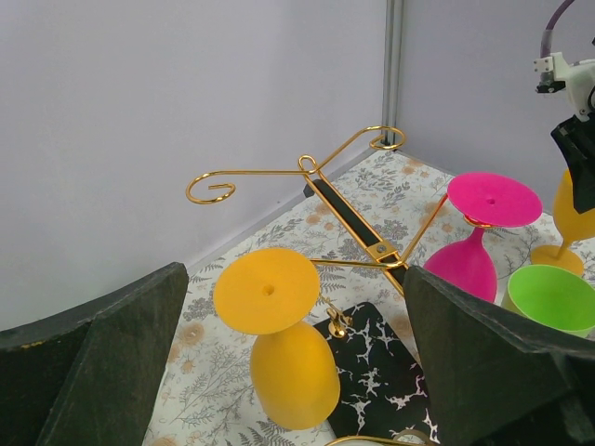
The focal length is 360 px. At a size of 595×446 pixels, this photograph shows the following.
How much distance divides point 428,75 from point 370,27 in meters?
0.163

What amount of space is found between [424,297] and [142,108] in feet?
1.622

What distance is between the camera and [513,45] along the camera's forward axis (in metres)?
0.631

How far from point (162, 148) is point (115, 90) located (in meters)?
0.104

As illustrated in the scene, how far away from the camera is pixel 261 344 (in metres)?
0.302

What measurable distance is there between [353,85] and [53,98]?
56.4cm

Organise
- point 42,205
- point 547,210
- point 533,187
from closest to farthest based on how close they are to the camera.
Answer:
point 42,205 < point 547,210 < point 533,187

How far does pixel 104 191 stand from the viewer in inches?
20.36

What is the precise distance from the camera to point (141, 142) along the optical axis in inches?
20.49

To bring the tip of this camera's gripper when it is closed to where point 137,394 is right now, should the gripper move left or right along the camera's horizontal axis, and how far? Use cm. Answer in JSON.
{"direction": "left", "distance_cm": 4.4}

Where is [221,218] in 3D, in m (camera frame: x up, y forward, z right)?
(0.018, 0.697, -0.150)

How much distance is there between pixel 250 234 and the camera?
0.727 metres

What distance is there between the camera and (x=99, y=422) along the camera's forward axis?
87 millimetres

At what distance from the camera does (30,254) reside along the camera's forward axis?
486 mm

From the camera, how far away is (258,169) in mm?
705

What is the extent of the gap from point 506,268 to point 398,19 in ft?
1.776

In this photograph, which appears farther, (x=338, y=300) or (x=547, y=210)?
(x=547, y=210)

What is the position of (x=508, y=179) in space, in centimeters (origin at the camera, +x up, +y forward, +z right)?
(4.4, 32.4, 18.8)

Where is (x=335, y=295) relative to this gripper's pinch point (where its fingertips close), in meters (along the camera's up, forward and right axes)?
(-0.091, 0.445, 0.062)

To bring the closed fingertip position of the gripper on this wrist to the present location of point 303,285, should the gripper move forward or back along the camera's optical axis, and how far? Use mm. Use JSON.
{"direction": "forward", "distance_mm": 101}

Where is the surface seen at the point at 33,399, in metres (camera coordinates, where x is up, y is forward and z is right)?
(-0.031, 0.065, -0.049)

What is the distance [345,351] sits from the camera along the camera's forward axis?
1.644ft

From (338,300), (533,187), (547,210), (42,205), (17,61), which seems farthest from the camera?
(533,187)

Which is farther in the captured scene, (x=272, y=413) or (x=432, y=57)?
(x=432, y=57)

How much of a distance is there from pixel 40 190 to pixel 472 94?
77.0 centimetres

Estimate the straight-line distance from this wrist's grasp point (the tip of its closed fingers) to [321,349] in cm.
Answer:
18.5

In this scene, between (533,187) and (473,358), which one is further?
(533,187)
